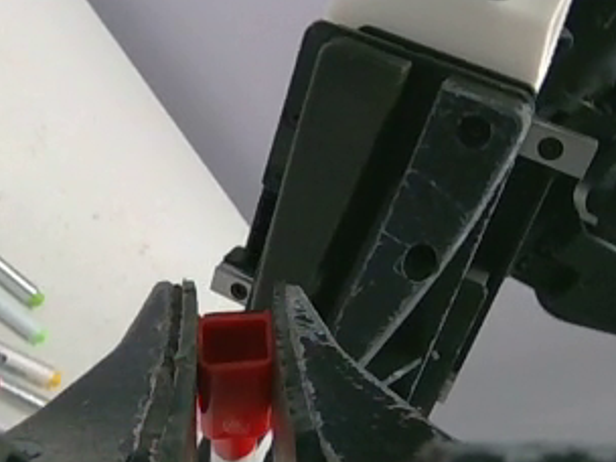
Q1. What distance separates the surface at (71, 416) from the camera (mm)? Tell me briefly.
A1. The surface at (71, 416) lies at roughly 83mm from the camera.

Q2. The surface at (45, 179) is how far from the camera (mm)? Tell me briefly.
A2. From the lens, the surface at (45, 179) is about 538mm away.

Q3. Of the surface at (159, 317) and the surface at (450, 45), which sits deeper in the scene? Answer in a sentence.
A3. Between the surface at (159, 317) and the surface at (450, 45), the greater distance from the camera belongs to the surface at (450, 45).

